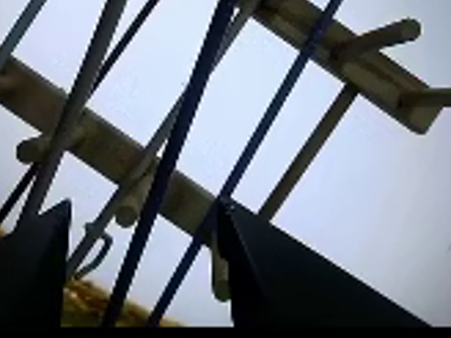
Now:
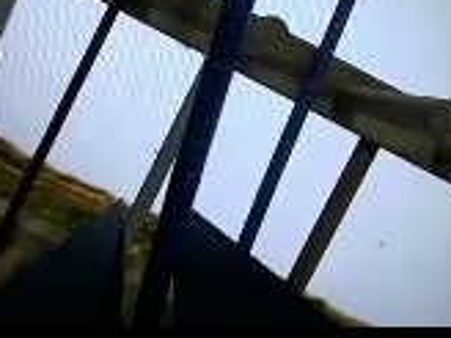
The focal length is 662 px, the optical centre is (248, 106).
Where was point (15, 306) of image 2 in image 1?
on the gripper
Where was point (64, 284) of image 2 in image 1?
on the gripper
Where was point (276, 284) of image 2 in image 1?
on the gripper
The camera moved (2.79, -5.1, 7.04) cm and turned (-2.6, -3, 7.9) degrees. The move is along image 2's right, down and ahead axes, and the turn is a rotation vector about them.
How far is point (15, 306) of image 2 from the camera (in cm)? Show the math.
Match in image 1: it moves with the camera, so can't triangulate
Depth by eye ≈ 10.4 cm
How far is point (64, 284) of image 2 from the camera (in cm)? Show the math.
Match in image 1: it moves with the camera, so can't triangulate
Depth by eye ≈ 11.2 cm
